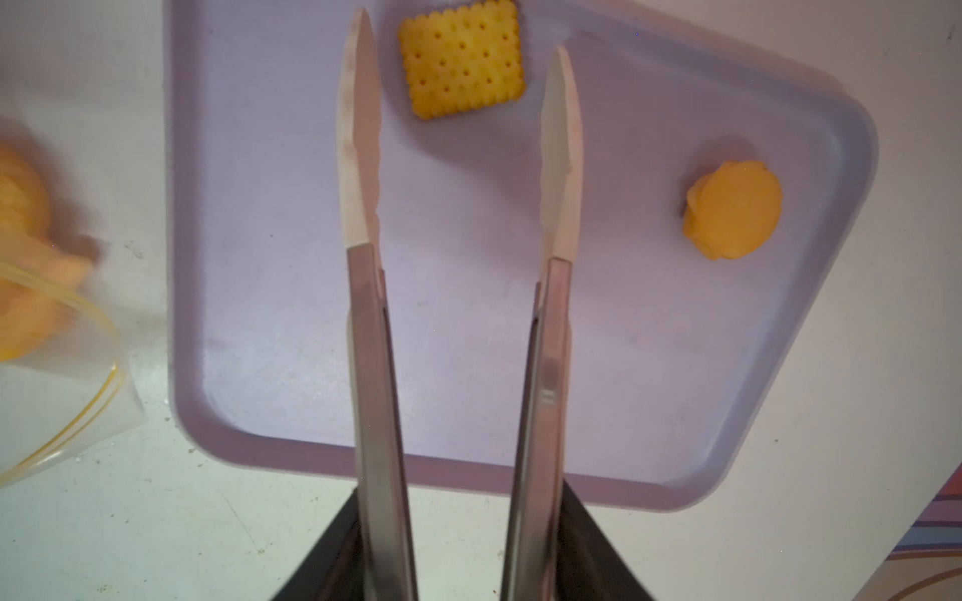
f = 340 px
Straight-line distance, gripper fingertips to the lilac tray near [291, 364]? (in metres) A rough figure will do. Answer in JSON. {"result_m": 0.12}
